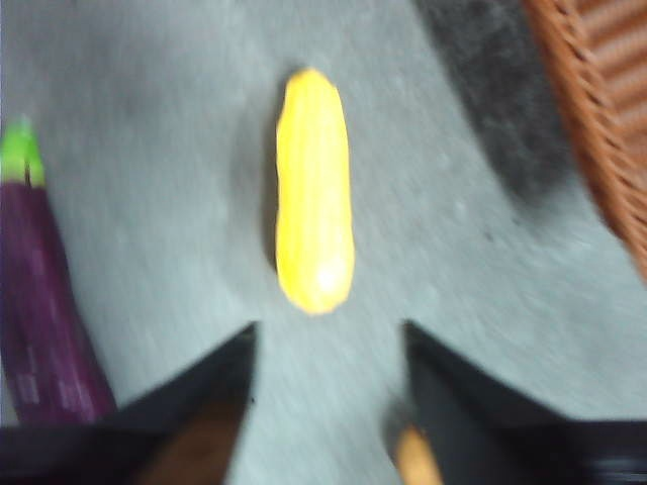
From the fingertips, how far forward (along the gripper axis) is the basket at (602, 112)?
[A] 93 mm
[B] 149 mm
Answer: [B] 149 mm
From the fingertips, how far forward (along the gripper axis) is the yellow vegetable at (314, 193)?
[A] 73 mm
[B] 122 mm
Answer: [B] 122 mm
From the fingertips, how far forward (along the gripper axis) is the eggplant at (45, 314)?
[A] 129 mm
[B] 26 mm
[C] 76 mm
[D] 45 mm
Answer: [C] 76 mm
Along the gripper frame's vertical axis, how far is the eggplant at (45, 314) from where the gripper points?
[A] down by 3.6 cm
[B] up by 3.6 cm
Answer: [A] down by 3.6 cm
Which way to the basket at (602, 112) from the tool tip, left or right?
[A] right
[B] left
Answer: [A] right
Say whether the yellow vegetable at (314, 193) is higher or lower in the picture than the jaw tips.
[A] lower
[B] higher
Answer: [B] higher
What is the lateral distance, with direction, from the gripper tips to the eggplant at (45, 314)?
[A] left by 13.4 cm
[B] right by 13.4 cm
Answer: [A] left by 13.4 cm
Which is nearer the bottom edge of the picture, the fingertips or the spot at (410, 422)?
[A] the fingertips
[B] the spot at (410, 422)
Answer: [B] the spot at (410, 422)
